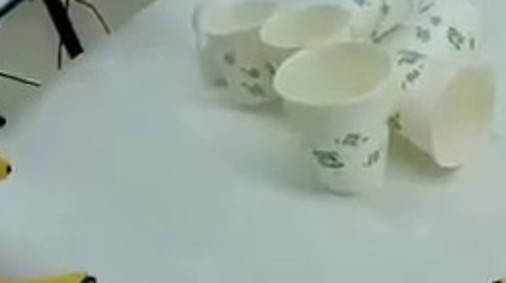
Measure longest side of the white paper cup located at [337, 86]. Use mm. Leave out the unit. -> 99
